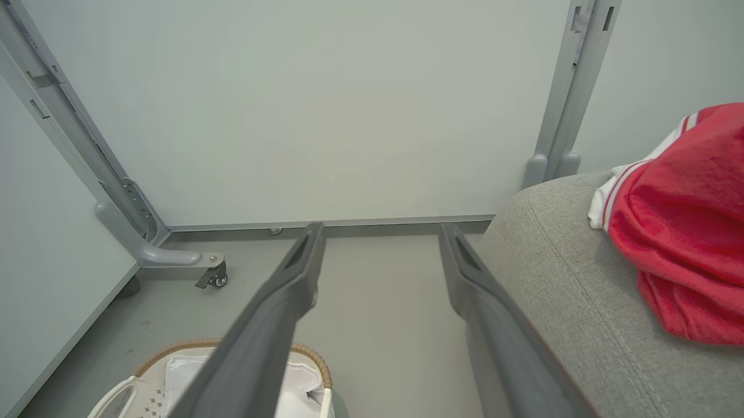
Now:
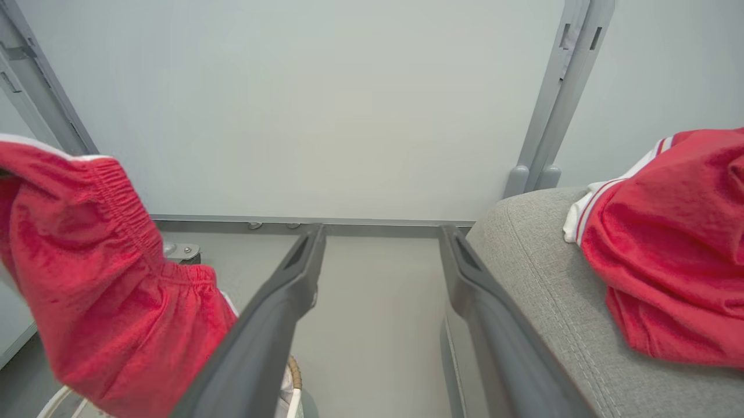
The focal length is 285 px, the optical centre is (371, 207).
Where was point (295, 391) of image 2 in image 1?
[326, 391]
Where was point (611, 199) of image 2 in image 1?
[637, 181]
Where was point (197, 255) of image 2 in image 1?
[222, 263]
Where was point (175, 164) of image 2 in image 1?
[196, 176]
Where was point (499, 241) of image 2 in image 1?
[522, 232]
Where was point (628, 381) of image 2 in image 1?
[666, 366]
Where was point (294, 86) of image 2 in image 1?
[305, 92]
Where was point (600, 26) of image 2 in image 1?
[612, 6]
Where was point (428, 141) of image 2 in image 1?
[441, 137]
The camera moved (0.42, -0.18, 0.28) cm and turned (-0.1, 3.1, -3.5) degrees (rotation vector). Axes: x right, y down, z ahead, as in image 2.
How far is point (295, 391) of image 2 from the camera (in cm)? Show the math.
In image 1: (326, 391)
Lens distortion: small
Without the rotation = (326, 391) rotated by (0.1, -3.1, 3.5) degrees = (299, 389)
Shift in x = 299 − 295 = 4 px, too small to triangulate
Depth ≈ 34.5 cm
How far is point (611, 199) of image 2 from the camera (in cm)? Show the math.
In image 1: (637, 181)
Lens distortion: too large to triangulate
Depth ≈ 23.3 cm
